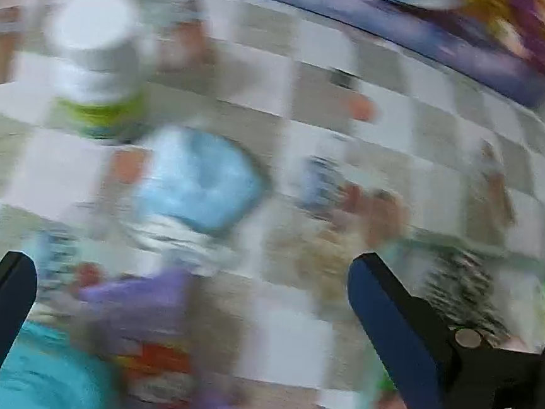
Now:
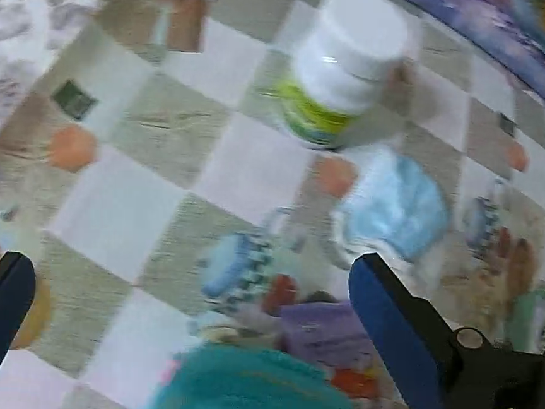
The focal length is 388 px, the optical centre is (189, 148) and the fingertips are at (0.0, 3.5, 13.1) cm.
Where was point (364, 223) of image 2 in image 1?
[157, 203]
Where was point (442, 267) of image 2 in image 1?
[266, 234]
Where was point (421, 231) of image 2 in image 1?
[224, 201]
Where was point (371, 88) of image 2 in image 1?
[115, 76]
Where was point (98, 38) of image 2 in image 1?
out of view
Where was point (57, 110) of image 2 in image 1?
out of view
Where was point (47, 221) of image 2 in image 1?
out of view
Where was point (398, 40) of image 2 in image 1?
[117, 26]
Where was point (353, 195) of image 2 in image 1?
[145, 179]
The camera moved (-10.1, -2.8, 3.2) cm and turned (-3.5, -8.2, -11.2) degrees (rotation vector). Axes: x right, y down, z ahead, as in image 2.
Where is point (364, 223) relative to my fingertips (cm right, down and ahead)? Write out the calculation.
Same point in image 1: (157, 203)
Lens distortion: too large to triangulate
Depth ≈ 22.2 cm
Right of the camera ≈ 10.9 cm
Down from the camera ≈ 4.7 cm
From the fingertips = (right, down, depth) - fingertips = (10.9, 4.7, 22.2) - (0.0, 3.5, 13.1) = (10.9, 1.2, 9.1) cm
Would closing now pinch that exact spot? no
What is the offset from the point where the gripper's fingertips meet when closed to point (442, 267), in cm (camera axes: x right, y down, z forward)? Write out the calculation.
Same point in image 1: (266, 234)
Lens distortion: too large to triangulate
Depth ≈ 22.8 cm
Right of the camera ≈ 18.3 cm
Down from the camera ≈ 8.6 cm
From the fingertips = (right, down, depth) - fingertips = (18.3, 8.6, 22.8) - (0.0, 3.5, 13.1) = (18.3, 5.1, 9.7) cm
Would closing now pinch that exact spot? no
